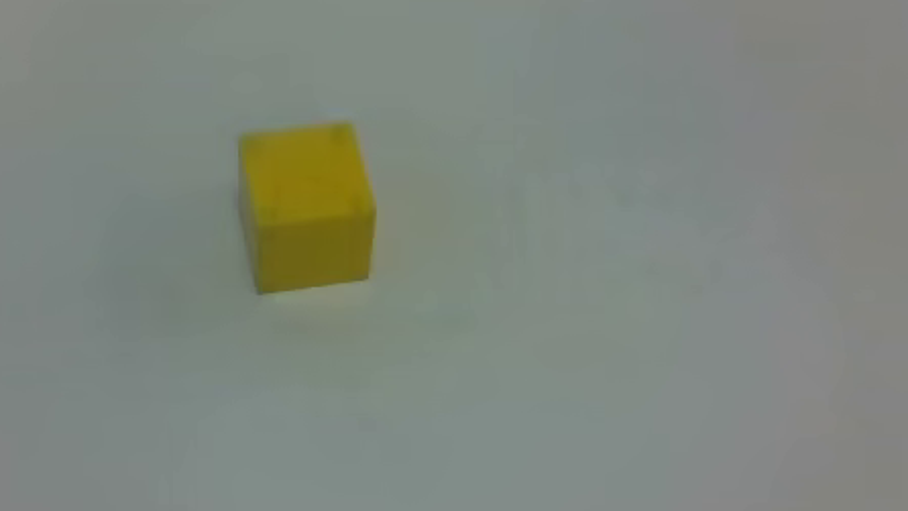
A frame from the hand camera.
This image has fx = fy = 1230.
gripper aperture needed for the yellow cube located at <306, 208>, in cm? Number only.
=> 4.5
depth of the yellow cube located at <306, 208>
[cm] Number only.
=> 39.5
